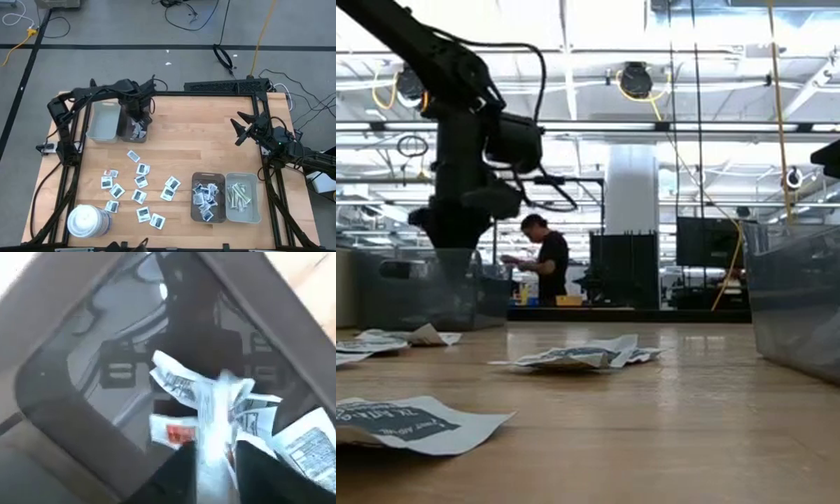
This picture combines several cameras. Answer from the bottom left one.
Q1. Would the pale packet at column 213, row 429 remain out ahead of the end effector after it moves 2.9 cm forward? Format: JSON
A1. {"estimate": false}

